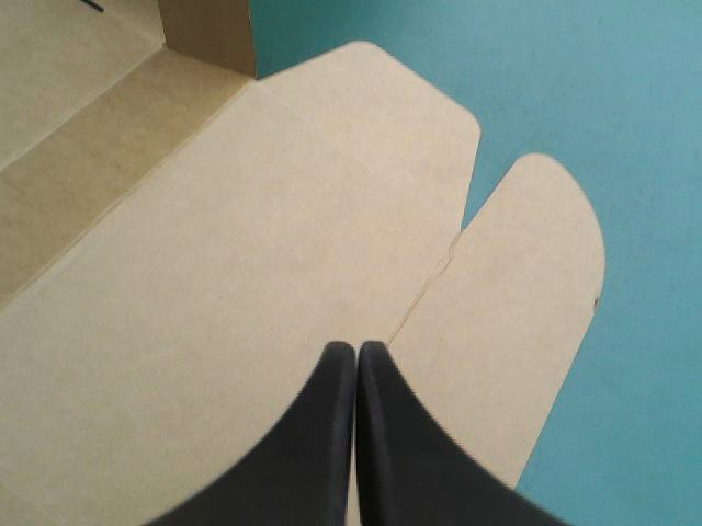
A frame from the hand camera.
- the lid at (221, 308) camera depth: 31 centimeters.
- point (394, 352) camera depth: 33 centimeters.
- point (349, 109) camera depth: 41 centimeters.
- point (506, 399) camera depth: 32 centimeters.
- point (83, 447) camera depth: 28 centimeters.
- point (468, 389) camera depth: 32 centimeters.
